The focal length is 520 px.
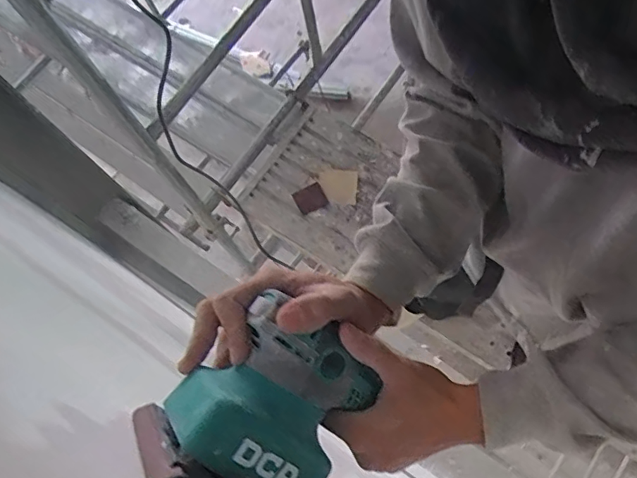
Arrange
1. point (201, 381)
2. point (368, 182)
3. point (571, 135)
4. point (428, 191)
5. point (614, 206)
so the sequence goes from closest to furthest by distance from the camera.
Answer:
point (571, 135) → point (614, 206) → point (201, 381) → point (428, 191) → point (368, 182)

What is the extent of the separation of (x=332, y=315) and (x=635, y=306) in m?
0.198

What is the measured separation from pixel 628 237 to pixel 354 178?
115.2cm

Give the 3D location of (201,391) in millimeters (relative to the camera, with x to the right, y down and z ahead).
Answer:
(-69, 91, 309)

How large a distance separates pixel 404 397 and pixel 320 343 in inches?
2.72

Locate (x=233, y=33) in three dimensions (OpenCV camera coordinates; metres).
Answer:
(-0.179, -0.441, 1.205)

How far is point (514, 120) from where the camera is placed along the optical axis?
0.843ft

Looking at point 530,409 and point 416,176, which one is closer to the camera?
point 530,409

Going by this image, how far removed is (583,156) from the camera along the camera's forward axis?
246 millimetres

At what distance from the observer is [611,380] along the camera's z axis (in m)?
0.312

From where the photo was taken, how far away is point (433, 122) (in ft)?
1.320

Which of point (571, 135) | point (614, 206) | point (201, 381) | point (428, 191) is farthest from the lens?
point (428, 191)

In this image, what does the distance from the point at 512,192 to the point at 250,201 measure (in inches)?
41.84

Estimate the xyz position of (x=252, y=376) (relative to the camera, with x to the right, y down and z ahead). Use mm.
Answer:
(-40, 84, 315)

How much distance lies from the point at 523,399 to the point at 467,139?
7.68 inches

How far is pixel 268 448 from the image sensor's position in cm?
29.2

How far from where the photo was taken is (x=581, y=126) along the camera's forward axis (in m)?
0.227

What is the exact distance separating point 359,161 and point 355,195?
0.347 feet

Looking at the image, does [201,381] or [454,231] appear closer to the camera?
[201,381]

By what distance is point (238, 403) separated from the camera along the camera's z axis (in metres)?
0.292

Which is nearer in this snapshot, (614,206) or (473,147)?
(614,206)

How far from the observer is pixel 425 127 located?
1.324 ft

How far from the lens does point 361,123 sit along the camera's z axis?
197.4cm
